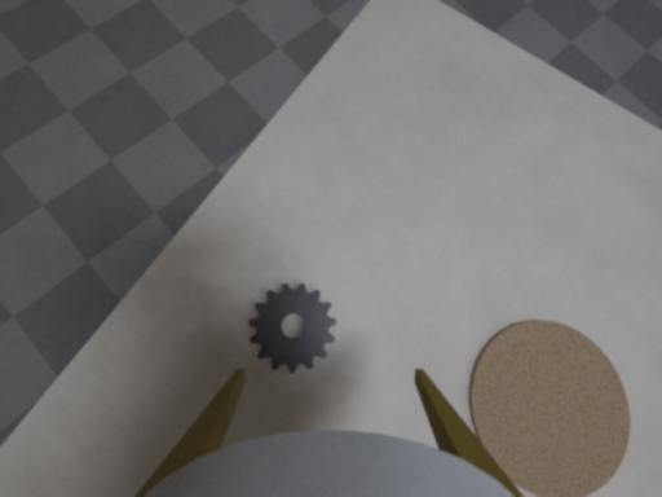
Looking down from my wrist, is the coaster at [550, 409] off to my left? No.
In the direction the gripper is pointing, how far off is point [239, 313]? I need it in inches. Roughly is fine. Approx. 2 inches.
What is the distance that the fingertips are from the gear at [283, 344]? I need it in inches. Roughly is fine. Approx. 2 inches.
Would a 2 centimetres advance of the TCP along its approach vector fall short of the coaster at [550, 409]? Yes.
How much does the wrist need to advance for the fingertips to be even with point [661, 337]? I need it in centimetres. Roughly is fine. Approx. 7 centimetres.
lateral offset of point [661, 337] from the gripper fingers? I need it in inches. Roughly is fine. Right 8 inches.
